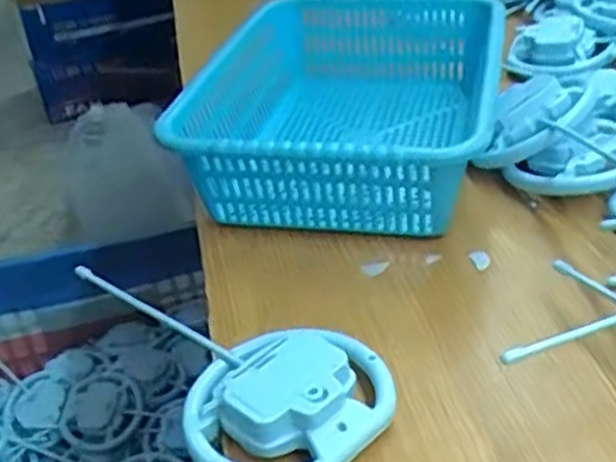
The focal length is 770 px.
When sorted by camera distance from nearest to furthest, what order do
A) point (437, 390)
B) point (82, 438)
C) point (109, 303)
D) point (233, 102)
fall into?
point (437, 390) → point (233, 102) → point (82, 438) → point (109, 303)

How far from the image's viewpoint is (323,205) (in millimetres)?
526

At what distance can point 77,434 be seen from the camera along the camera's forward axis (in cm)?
104.4

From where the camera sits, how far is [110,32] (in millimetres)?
2616

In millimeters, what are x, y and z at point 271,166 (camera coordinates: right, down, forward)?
(-24, -42, 510)

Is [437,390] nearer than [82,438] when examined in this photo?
Yes

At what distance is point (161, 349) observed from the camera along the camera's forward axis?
1.141m

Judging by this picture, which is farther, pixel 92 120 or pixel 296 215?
pixel 92 120

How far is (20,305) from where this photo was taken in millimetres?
1193

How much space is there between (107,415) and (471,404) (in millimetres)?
732

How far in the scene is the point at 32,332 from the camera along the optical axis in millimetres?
1207

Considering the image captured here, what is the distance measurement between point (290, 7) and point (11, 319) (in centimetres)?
70.5

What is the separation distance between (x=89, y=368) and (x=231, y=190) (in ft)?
2.311

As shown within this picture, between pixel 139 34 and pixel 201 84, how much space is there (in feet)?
7.061

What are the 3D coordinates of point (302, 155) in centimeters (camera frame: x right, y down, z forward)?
(-0.3, -4.8, 48.9)

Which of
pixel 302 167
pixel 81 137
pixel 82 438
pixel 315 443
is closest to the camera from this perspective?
pixel 315 443

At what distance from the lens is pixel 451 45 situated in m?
0.733

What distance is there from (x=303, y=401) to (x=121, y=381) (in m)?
0.750

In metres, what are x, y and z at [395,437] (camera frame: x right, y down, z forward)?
(0.043, 0.102, 0.378)

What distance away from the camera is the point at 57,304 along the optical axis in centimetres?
120.3

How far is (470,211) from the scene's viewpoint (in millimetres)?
540

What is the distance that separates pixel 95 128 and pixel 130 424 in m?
1.023

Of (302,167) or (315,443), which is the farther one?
(302,167)
